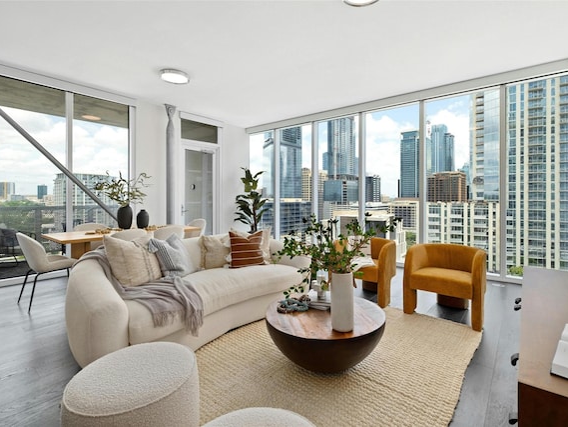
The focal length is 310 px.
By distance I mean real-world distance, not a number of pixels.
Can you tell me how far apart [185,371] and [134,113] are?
4.92 metres

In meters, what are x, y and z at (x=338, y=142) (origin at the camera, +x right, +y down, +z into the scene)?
(1.03, -1.32, 5.71)

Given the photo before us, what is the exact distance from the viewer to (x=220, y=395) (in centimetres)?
179

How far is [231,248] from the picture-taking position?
3147mm

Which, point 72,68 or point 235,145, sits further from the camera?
point 235,145

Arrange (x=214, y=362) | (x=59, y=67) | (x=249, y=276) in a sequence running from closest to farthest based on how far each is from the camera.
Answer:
(x=214, y=362) < (x=249, y=276) < (x=59, y=67)

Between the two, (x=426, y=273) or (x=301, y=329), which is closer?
(x=301, y=329)

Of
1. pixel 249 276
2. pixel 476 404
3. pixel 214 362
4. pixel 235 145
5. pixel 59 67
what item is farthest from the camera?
pixel 235 145

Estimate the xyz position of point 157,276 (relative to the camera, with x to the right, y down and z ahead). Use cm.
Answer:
(-105, 52, 260)

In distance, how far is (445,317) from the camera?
287 centimetres

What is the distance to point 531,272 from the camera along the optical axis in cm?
160

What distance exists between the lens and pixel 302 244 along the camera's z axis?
77.1 inches

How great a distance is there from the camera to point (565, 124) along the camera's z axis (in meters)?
3.66

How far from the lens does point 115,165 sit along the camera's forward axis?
5.02 meters

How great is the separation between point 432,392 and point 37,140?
17.6 ft

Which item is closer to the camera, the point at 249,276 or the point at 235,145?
the point at 249,276

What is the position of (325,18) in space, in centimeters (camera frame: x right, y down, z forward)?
(38, -178, 280)

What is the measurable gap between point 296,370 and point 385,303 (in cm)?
144

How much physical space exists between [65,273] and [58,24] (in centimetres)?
328

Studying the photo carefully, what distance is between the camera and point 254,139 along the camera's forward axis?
23.4ft

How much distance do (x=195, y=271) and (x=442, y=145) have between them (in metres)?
3.93

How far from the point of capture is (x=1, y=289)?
3.95 m

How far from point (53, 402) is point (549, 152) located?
5.36 metres
